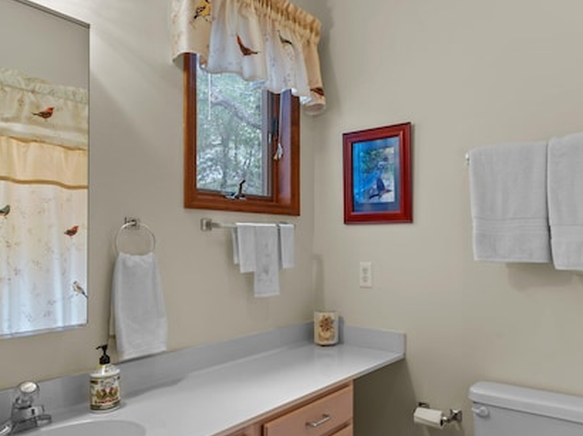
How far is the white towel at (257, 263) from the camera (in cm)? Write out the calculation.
Edge pixels: (255, 223), (258, 297)
Real size ≈ 31.9 cm
Size in the image = √((258 − 255)² + (297 − 223)²) = 74 px
Focal length ≈ 440 px
Distance = focal length × real size / size in the image = 440 × 31.9 / 74 = 189.7 cm
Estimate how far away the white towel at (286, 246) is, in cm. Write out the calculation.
Edge pixels: (285, 223), (288, 268)
Real size ≈ 20.5 cm
Size in the image = √((288 − 285)² + (268 − 223)²) = 45 px
Distance = focal length × real size / size in the image = 440 × 20.5 / 45 = 200.4 cm
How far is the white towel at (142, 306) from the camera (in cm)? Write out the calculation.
Edge pixels: (131, 254), (142, 356)
Real size ≈ 35.0 cm
Size in the image = √((142 − 131)² + (356 − 254)²) = 103 px
Distance = focal length × real size / size in the image = 440 × 35.0 / 103 = 149.5 cm
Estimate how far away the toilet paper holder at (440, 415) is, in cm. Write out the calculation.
Edge pixels: (413, 412), (461, 421)
Real size ≈ 20.5 cm
Size in the image = √((461 − 413)² + (421 − 412)²) = 49 px
Distance = focal length × real size / size in the image = 440 × 20.5 / 49 = 184.1 cm
